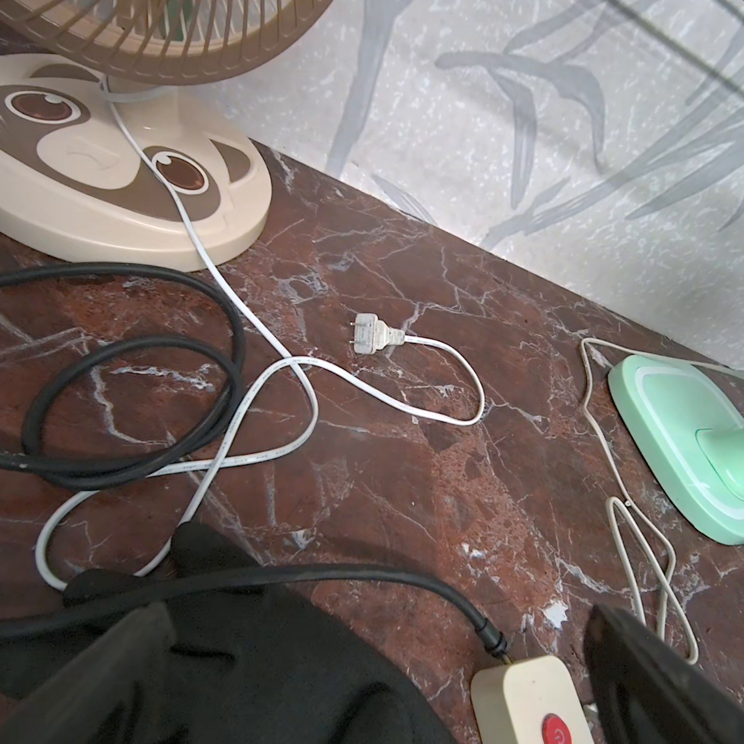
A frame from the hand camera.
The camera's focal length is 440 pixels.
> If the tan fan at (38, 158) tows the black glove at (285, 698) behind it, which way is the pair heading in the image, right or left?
Left
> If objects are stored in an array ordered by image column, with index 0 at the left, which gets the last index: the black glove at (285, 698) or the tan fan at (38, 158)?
The black glove
